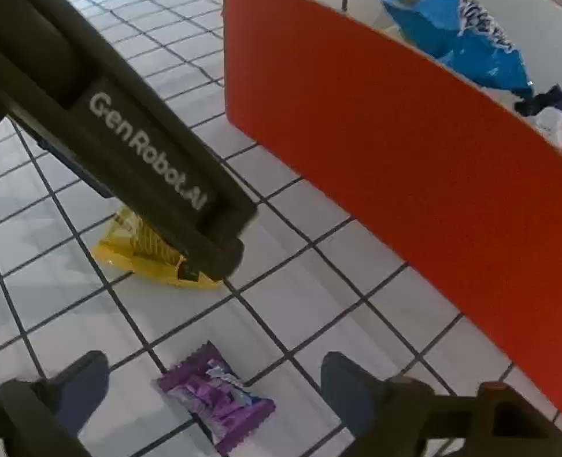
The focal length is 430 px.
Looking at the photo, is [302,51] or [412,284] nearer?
[302,51]

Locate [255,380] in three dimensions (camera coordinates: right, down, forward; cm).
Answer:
(-0.9, 6.3, 17.1)

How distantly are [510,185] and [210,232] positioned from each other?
11.0 cm

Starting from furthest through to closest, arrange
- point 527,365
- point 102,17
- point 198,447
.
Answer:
point 102,17
point 527,365
point 198,447

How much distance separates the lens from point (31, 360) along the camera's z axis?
16.1 cm

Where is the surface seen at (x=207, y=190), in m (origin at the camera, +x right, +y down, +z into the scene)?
(-0.015, -0.008, 0.090)

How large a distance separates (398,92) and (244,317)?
4.54 inches

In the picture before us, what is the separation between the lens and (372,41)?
0.499 ft

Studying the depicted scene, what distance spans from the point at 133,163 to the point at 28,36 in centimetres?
3.2

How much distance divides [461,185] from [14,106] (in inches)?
5.99

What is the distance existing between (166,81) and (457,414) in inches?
11.51

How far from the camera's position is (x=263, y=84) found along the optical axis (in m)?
0.222

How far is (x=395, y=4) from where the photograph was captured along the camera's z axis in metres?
0.198

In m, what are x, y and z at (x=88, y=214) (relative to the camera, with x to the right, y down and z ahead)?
(-0.103, -0.009, 0.215)

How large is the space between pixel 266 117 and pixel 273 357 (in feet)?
0.436

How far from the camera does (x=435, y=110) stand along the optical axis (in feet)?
0.489

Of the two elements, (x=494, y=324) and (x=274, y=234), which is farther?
(x=274, y=234)

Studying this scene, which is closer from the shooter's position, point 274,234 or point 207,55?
point 274,234

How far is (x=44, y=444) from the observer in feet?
0.186

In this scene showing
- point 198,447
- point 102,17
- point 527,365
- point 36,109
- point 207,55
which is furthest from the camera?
point 102,17

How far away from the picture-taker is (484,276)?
17.6 cm

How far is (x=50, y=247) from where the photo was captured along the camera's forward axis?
200mm

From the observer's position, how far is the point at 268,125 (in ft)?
0.795
